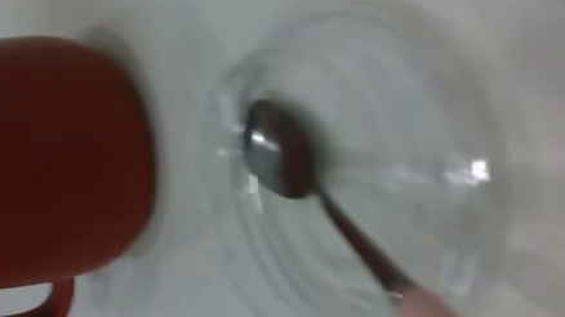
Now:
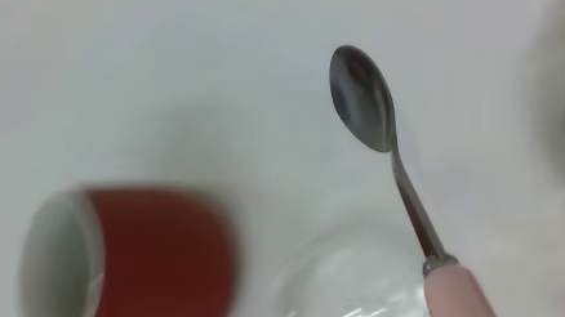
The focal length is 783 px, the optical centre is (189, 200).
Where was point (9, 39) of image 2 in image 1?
out of view
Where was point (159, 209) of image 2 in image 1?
[1, 67]
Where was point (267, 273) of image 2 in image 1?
[182, 127]
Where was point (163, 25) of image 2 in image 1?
out of view
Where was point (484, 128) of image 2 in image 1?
out of view
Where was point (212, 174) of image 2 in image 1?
[99, 10]
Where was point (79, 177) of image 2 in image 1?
out of view
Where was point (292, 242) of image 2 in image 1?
[199, 71]
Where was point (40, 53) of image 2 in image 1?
out of view
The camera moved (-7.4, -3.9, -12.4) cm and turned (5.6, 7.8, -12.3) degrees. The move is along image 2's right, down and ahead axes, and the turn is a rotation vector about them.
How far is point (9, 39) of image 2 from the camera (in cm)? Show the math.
In image 1: out of view, so can't triangulate
Estimated depth ≈ 61.9 cm
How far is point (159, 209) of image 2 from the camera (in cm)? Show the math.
In image 1: (1, 67)
Lens distortion: small
With the camera's turn undone = (1, 67) rotated by (-5.6, -7.8, 12.3) degrees = (-86, 91)
Shift in x = -86 - 159 = -245 px
Pixels from centre = -86 - 189 = -275 px
Depth = (focal length * move right - pixels from centre * move ahead) / shift = (783 * (-7.4) - (-275) * (-12.4)) / (-245) = (-5794.2 - 3410) / (-245) = -9204.2 / (-245) = 37.6 cm
